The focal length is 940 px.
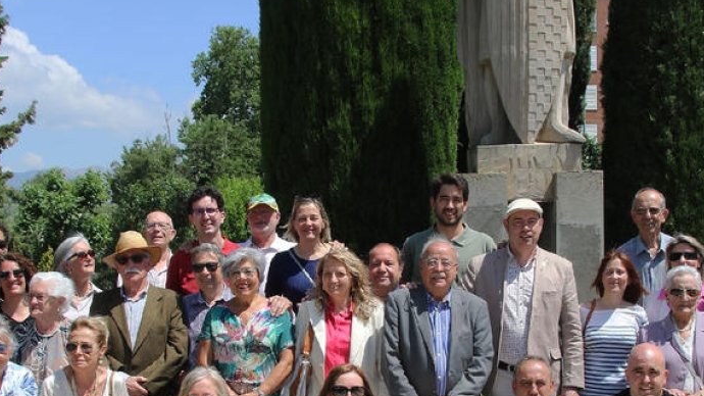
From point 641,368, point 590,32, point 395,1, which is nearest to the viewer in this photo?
point 641,368

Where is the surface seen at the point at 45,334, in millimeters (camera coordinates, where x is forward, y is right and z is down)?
(4737, -1540, 685)

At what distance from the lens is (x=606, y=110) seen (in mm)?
10849

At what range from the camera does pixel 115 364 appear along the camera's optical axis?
4.66m

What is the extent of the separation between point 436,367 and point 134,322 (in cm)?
160

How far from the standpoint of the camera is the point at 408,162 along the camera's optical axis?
1009 centimetres

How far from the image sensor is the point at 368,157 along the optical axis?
1001 centimetres

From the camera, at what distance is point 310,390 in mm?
4616

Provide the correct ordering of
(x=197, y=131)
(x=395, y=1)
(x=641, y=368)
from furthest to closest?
(x=197, y=131), (x=395, y=1), (x=641, y=368)

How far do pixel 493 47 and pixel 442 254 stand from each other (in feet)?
9.85

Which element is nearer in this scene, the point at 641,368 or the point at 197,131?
the point at 641,368

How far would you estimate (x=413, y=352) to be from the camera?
173 inches

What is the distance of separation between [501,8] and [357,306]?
3.29m

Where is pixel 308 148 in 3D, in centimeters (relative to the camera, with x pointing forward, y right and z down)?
(1009, -46, -53)

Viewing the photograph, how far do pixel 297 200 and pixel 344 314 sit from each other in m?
1.05

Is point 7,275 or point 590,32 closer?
point 7,275

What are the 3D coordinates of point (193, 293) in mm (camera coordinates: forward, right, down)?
(5364, -904, 544)

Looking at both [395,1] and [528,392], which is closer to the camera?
[528,392]

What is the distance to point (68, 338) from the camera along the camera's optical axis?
14.1 feet

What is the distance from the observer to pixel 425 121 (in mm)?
10051

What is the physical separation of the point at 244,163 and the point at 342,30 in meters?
33.2

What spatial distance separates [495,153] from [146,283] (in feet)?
9.97

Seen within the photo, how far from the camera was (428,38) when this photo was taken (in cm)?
1009
